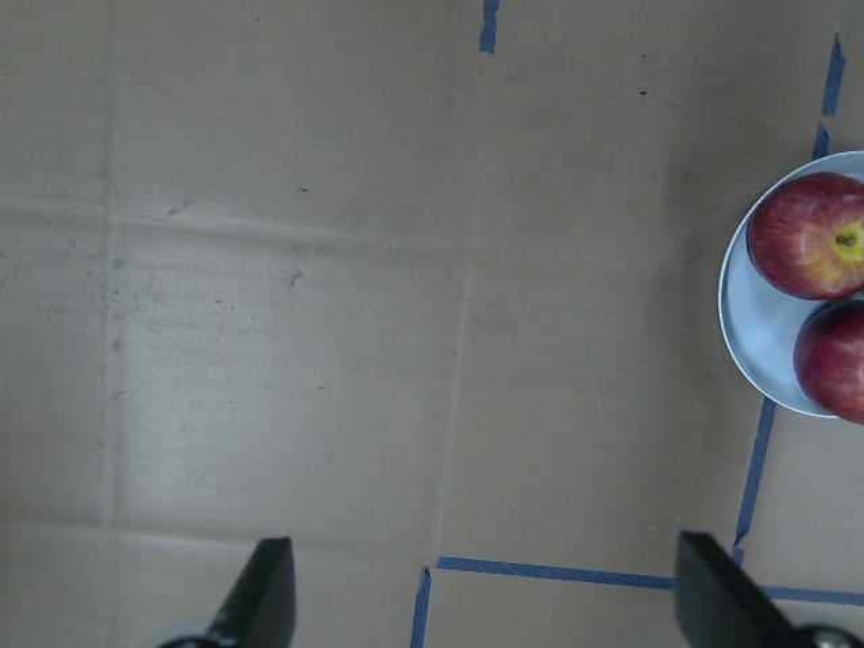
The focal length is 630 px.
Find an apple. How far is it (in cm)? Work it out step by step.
Pixel: (805, 230)
Edge pixels: (805, 176), (805, 299)
Size in the image = 299 - 176 = 123 px
True size: about 7.6 cm
Distance = focal length * true size / size in the image = 630 * 7.6 / 123 = 38.9 cm
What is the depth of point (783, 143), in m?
0.430
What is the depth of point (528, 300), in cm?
44.7
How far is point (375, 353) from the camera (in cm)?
45.3
